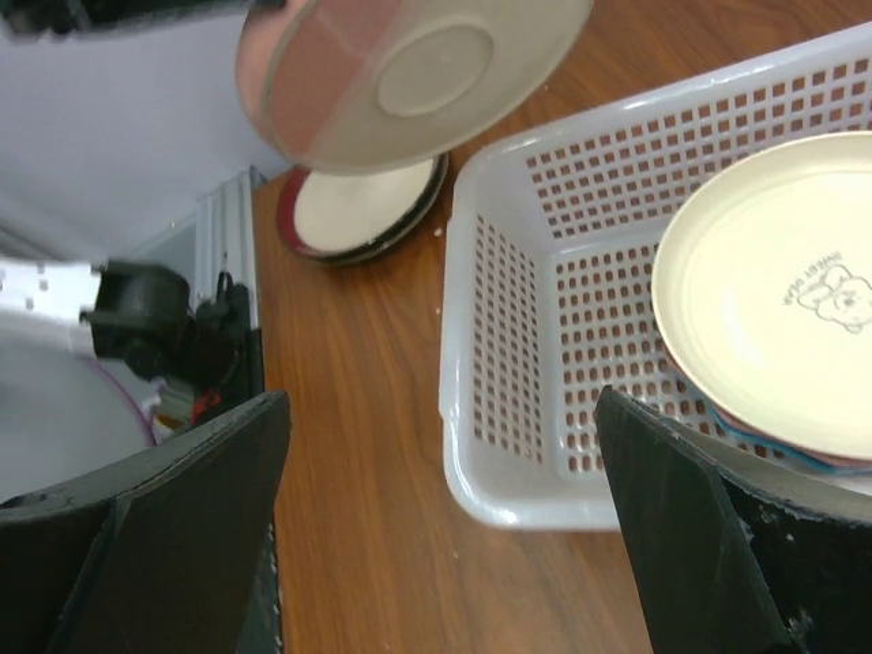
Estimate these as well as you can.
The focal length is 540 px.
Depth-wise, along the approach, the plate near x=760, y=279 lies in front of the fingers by 15.0 centimetres.
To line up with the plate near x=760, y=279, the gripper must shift right.
